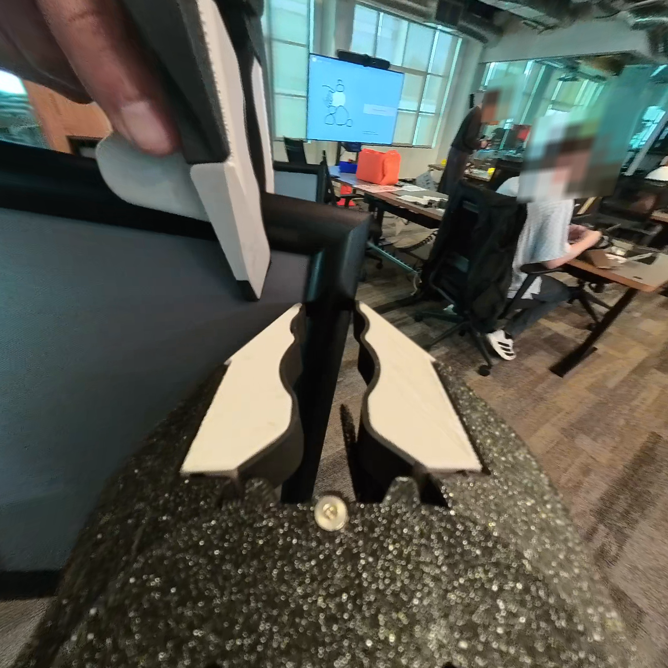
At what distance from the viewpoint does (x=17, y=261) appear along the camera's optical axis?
0.410 ft

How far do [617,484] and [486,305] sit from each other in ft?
3.282

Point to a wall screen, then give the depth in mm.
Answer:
(354,104), 4347 mm

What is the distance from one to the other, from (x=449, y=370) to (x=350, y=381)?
1599 mm

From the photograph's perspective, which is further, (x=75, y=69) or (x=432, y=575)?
(x=75, y=69)

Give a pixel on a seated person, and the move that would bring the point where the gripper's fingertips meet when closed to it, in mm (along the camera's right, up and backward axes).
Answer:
[542, 246], offset (1036, 422, -1241)

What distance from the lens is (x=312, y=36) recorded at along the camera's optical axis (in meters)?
4.769

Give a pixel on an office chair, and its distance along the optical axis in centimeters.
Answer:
(473, 260), 144.5 centimeters

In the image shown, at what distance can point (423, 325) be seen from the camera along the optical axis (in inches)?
86.95

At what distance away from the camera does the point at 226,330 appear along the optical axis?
149 millimetres

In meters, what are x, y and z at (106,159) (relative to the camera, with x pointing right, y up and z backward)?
(-0.084, 0.065, -0.104)

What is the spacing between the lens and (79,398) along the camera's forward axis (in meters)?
0.155

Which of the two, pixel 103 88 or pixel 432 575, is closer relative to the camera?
pixel 432 575

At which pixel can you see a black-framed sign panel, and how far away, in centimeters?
(108, 343), 14.4 centimeters

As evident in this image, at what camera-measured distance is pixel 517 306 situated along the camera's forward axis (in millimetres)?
1602

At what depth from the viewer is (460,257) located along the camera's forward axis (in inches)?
64.68

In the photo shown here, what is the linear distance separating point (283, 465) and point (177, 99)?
10.9cm

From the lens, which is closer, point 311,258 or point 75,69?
point 75,69

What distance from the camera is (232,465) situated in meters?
0.063

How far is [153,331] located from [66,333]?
0.132 feet

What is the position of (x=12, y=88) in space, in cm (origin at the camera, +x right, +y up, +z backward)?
(-381.2, 290.9, -332.1)
